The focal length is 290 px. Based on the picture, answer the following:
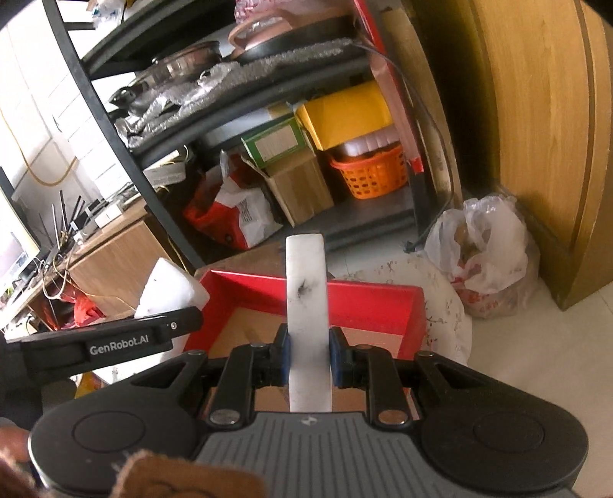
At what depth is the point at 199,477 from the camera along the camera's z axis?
3.6cm

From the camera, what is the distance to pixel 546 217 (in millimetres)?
427

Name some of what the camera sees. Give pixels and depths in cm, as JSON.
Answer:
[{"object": "tray", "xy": [368, 303], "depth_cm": 26.8}]

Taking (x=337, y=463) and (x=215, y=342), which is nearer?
(x=337, y=463)

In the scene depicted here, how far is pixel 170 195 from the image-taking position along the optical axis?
60.7 centimetres

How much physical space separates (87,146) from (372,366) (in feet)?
3.647

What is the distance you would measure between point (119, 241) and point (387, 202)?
26.90 inches

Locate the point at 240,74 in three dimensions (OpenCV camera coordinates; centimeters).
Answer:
(-11.8, -33.3, 40.5)

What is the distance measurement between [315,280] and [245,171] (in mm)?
642

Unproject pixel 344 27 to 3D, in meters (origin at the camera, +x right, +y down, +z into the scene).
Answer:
(0.062, -0.421, 0.370)

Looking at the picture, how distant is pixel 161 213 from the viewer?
1.883 feet

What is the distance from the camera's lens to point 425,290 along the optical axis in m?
0.308

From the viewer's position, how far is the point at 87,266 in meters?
0.653

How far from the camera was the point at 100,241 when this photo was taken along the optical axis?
2.004 ft

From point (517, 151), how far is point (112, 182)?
47.41 inches

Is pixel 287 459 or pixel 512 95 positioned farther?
pixel 512 95

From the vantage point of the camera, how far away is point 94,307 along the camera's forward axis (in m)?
0.793

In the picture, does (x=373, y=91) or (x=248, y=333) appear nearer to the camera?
(x=248, y=333)
